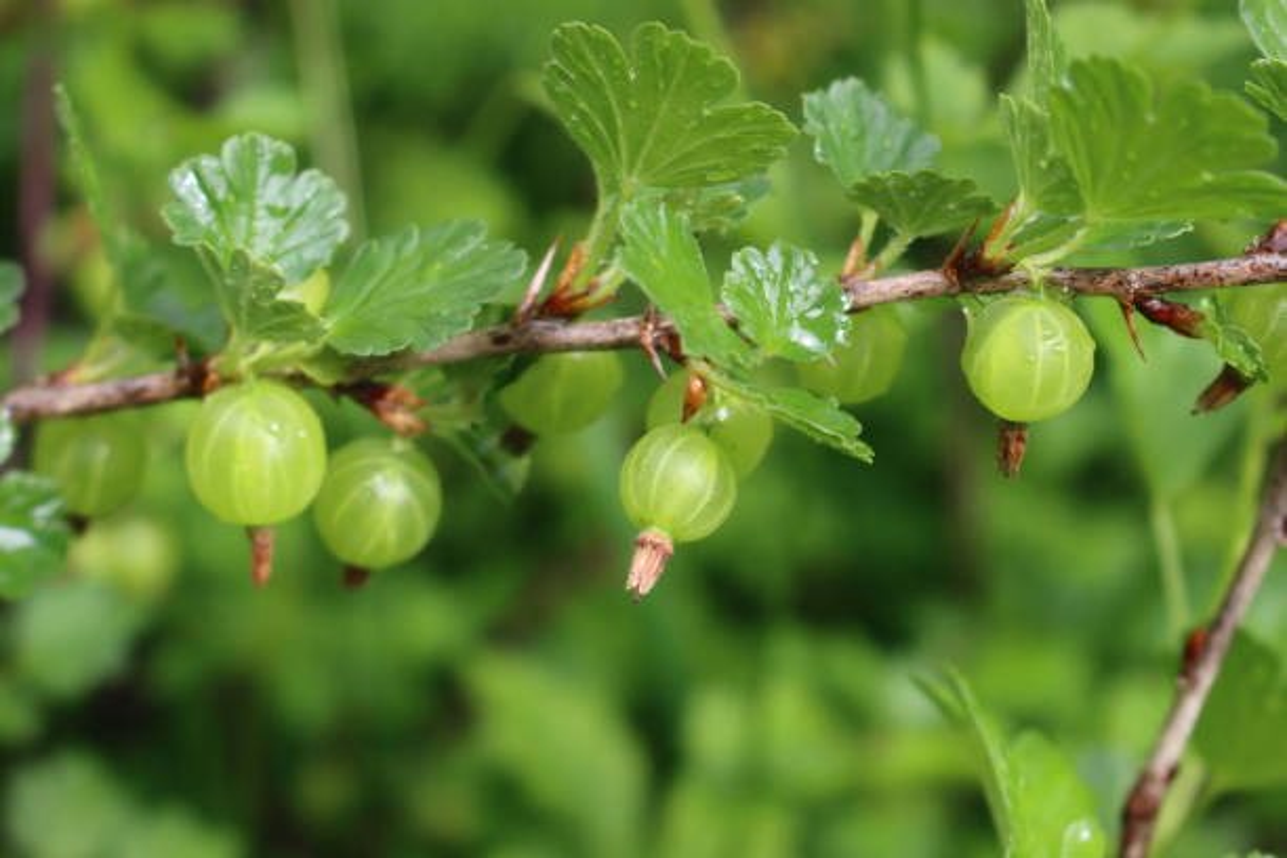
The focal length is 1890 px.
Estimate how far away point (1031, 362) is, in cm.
17.7
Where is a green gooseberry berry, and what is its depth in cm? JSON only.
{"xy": [1027, 358], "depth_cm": 17.7}
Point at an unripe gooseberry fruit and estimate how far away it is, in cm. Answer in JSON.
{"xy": [673, 495], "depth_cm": 17.9}
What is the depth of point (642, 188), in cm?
18.9
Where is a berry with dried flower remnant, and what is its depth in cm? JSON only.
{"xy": [255, 459], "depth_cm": 18.7}
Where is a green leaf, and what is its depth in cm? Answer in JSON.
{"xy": [657, 110], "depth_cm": 18.1}
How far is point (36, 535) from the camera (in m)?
0.197
